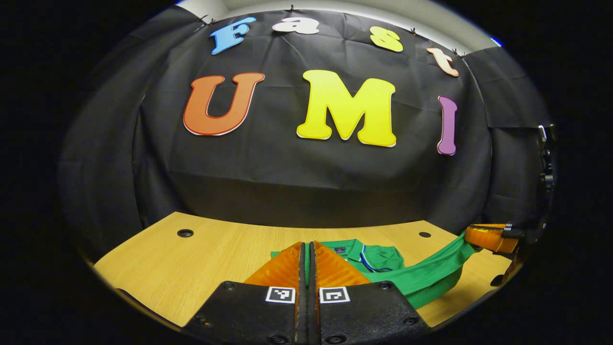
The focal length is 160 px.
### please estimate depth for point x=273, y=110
Approximately 432 mm

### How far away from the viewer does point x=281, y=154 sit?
Approximately 442 mm

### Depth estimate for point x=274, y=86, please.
Approximately 425 mm

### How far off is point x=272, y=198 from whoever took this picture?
Approximately 454 mm

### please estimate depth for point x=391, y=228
Approximately 487 mm

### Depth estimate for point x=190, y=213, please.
Approximately 432 mm

